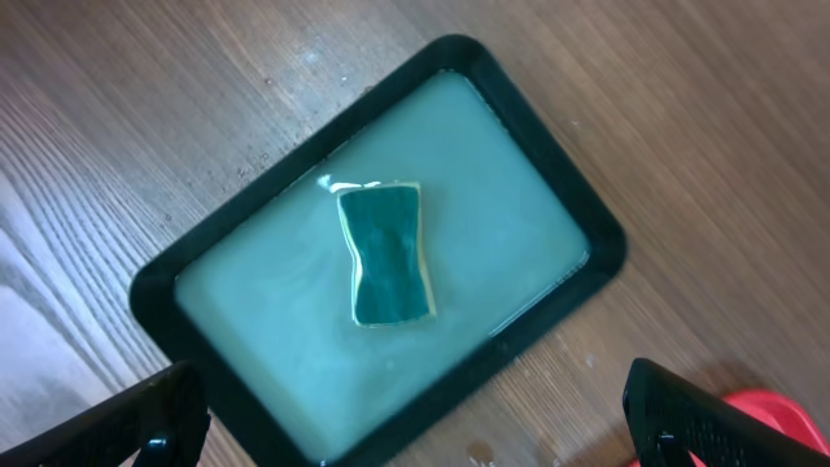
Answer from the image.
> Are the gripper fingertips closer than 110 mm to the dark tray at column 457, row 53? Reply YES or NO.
NO
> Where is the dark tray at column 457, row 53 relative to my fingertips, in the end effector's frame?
right by 30 mm, up by 56 mm, forward by 252 mm
